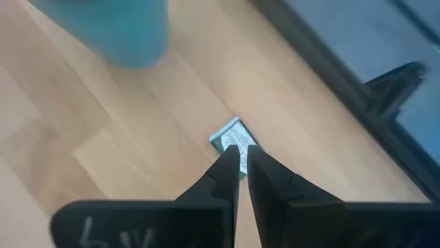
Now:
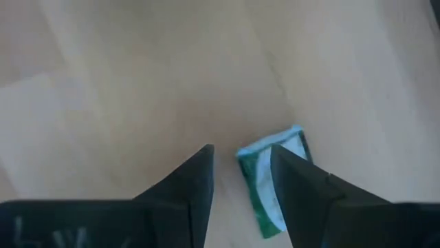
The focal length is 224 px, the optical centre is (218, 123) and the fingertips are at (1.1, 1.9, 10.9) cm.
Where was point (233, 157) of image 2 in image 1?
[208, 141]
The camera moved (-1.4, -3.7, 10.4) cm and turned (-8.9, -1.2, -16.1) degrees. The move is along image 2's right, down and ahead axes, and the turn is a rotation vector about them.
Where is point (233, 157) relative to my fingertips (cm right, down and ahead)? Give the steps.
Match in image 1: (208, 141)
Lens distortion: small
Without the rotation = (208, 141) rotated by (8.9, 1.2, 16.1) degrees = (213, 104)
Shift in y = 104 - 157 = -53 px
Pixels from centre = 104 - 123 = -19 px
Depth = (focal length * move down - pixels from centre * move ahead) / shift = (224 * (-3.7) - (-19) * 10.4) / (-53) = (-828.8 - (-197.6)) / (-53) = -631.2 / (-53) = 11.9 cm
Right of the camera = (x - centre x) * depth / focal length = (233 - 218) * 11.9 / 224 = 0.8 cm
Down from the camera = (y - centre y) * depth / focal length = (157 - 123) * 11.9 / 224 = 1.8 cm
Offset = (right, down, depth) - fingertips = (0.8, 1.8, 11.9) - (1.1, 1.9, 10.9) = (-0.3, -0.1, 1.0) cm
Would the fingertips close on that exact spot? maybe
